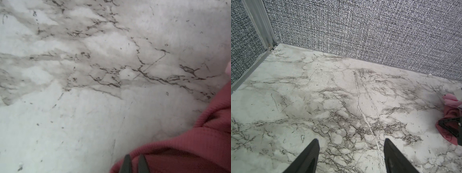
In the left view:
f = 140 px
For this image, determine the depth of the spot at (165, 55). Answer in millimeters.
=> 111mm, roughly.
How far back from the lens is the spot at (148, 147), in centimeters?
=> The depth is 9.6cm.
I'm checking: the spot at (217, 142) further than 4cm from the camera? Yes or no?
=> Yes
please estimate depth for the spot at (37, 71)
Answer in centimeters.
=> 12.1cm or so.
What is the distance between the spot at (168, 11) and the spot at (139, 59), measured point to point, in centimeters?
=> Just about 5.0cm.
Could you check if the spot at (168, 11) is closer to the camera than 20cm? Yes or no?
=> Yes
